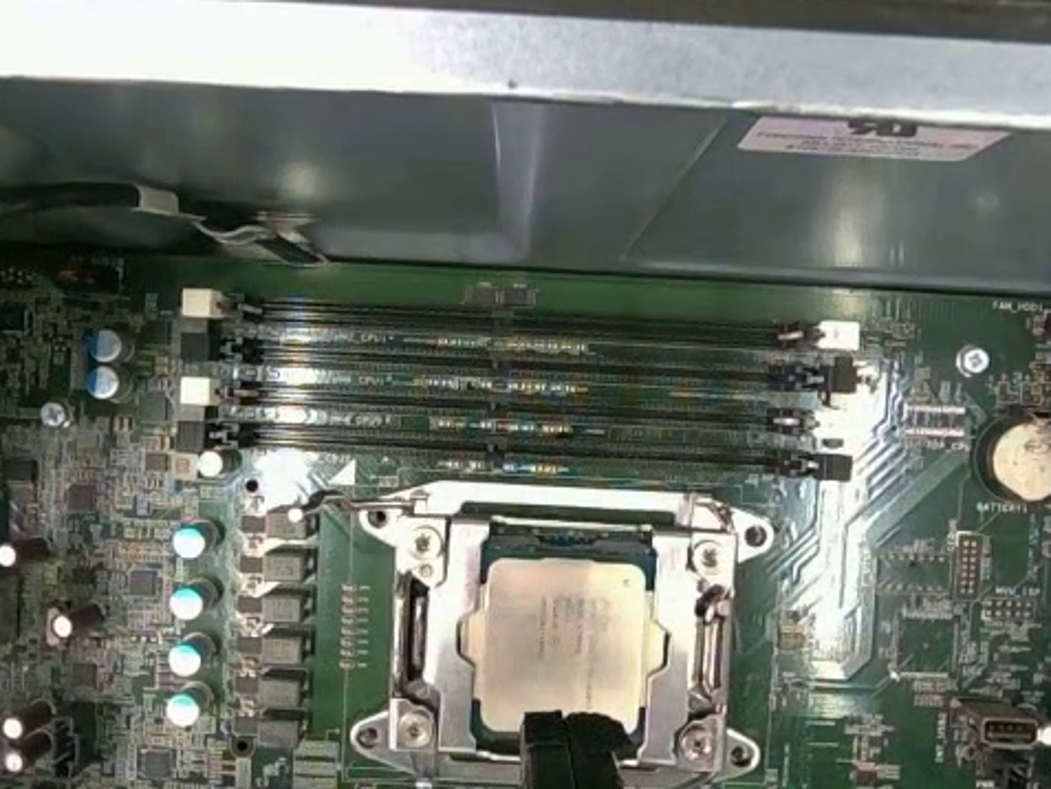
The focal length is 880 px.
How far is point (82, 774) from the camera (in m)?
0.220
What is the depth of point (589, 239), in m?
0.178
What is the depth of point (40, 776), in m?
0.220
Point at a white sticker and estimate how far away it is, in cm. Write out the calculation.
Location: (862, 137)
Endpoints: (750, 131), (990, 145)
Apparent size = √((990 - 750)² + (145 - 131)²) = 240 px
True size ≈ 3.0 cm
Distance = focal length × true size / apparent size = 880 × 3.0 / 240 = 11.0 cm
